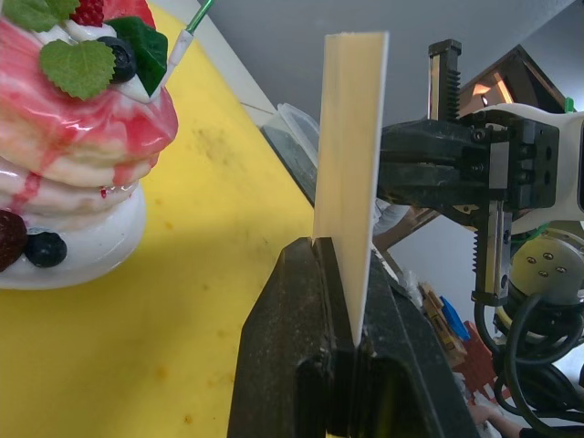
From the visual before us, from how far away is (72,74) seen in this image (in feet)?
0.356

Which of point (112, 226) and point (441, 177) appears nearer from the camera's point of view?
point (441, 177)

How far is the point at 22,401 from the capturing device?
0.115m

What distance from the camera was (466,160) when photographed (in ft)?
0.481

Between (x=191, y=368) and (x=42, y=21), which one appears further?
(x=191, y=368)

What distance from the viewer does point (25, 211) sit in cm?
12.9

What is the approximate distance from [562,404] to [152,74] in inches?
14.01

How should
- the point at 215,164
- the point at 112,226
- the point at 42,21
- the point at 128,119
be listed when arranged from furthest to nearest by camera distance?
the point at 215,164
the point at 112,226
the point at 128,119
the point at 42,21

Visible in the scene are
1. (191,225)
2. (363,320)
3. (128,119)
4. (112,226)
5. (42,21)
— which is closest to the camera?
(363,320)

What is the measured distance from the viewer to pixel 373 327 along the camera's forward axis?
2.37 inches

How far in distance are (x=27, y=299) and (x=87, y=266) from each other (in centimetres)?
2.3

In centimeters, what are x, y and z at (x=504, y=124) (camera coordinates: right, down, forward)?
(8.7, -4.0, 14.9)

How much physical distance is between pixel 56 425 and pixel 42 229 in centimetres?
6.9

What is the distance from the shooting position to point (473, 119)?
0.531 ft

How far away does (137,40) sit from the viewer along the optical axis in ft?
0.428

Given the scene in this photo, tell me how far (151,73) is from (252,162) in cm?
24.5

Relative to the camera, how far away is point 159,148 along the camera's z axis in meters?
0.152

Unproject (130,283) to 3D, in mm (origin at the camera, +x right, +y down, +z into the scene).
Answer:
(-80, 30, 175)

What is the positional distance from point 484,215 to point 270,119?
14.79 inches

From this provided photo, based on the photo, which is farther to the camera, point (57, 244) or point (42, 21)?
point (57, 244)

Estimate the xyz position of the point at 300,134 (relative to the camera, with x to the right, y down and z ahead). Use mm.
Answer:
(9, -111, 462)

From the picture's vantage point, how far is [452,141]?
0.138m

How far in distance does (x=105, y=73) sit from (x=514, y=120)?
6.07 inches
